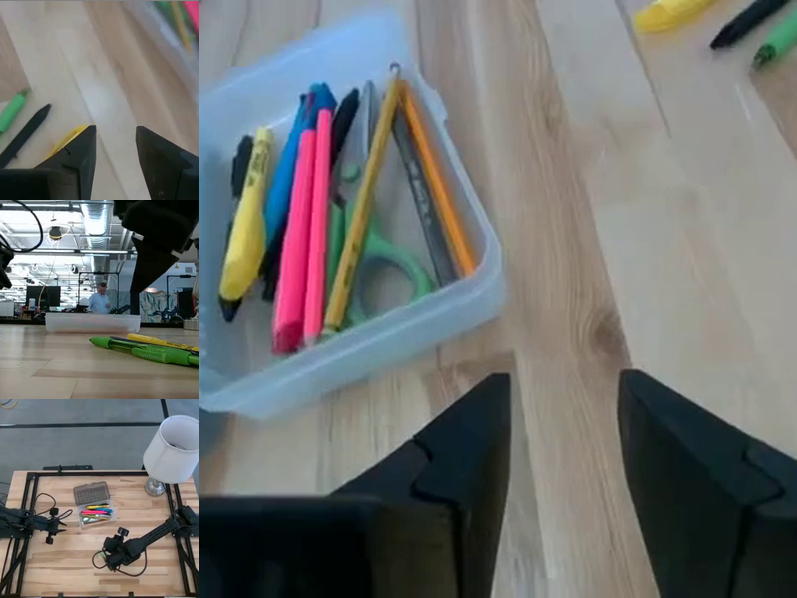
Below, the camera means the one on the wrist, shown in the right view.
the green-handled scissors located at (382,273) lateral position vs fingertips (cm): 7.2 left
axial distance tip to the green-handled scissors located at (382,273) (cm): 13.6
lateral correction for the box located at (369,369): left
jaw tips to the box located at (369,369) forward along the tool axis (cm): 9.7
